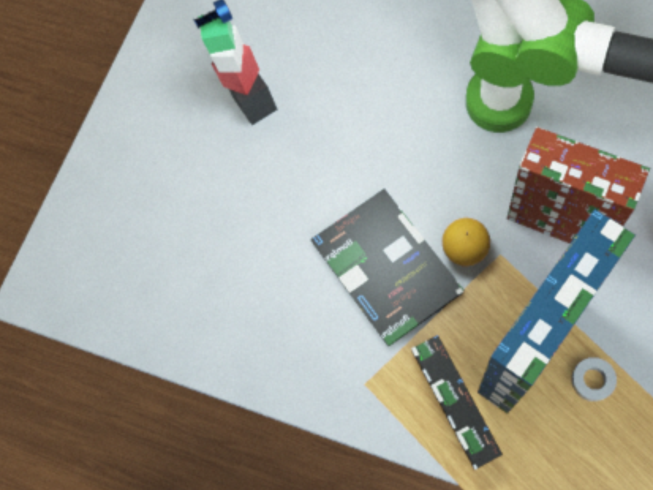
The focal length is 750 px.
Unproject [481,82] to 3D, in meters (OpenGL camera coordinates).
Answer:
(0.245, 0.255, -1.176)

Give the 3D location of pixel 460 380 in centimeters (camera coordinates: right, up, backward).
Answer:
(18.8, -18.9, -102.8)

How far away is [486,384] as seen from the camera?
0.945 meters

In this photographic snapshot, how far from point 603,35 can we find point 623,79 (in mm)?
276

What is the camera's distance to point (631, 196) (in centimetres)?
91.8

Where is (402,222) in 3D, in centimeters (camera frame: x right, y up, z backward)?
(11.7, 3.5, -114.3)

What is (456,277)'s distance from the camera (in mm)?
1119

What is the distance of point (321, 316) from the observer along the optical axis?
3.707 ft

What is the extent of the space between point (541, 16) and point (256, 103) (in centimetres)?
47.3

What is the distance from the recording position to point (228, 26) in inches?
41.76

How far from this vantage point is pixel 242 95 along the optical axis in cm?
118.2

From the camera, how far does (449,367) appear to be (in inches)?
40.79

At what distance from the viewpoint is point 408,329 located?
1089mm

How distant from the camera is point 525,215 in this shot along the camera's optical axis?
1.088 m
